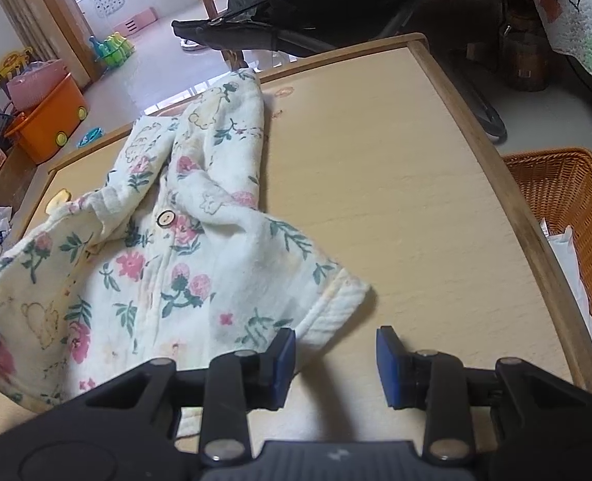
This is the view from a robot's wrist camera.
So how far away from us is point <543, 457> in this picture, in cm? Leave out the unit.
4.4
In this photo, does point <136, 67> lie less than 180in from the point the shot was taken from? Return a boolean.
true
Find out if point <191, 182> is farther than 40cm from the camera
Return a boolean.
false
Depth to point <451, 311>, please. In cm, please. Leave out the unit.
16.6
